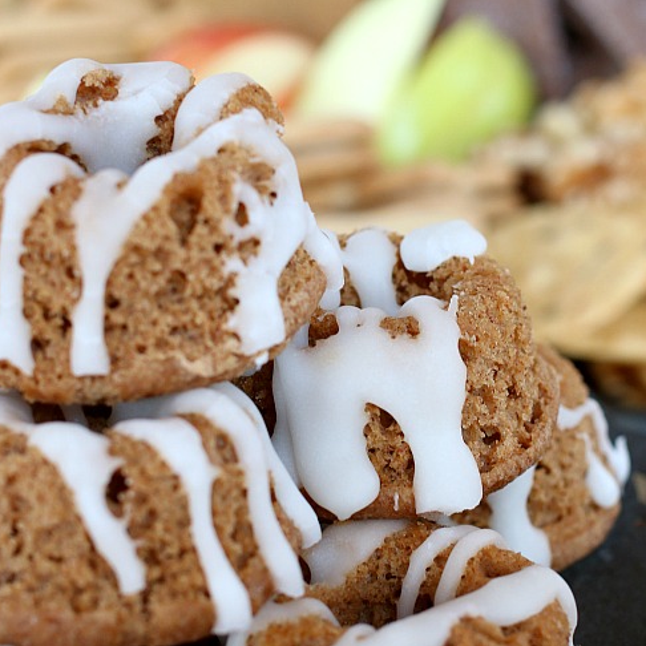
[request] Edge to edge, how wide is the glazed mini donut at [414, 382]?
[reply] around 60 mm
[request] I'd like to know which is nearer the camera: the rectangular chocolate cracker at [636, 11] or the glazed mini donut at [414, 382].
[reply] the glazed mini donut
